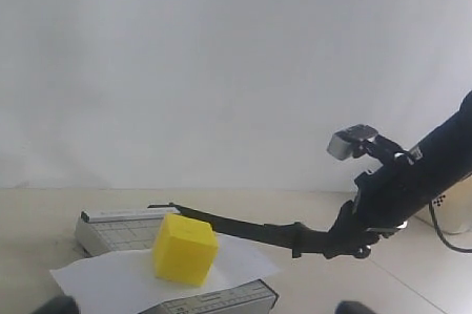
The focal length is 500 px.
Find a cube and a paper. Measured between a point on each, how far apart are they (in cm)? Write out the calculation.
Cube: at (186, 243), depth ≈ 59.2 cm
Paper: at (114, 287), depth ≈ 57.4 cm
Gap across the image ≈ 9.5 cm
Depth gap = 59.2 - 57.4 = 1.8 cm
Total distance = √(gap across the image² + depth gap²) = √(9.5² + 1.8²) = 9.7 cm
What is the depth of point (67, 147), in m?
0.777
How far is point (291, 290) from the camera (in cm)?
78.0
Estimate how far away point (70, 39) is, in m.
0.685
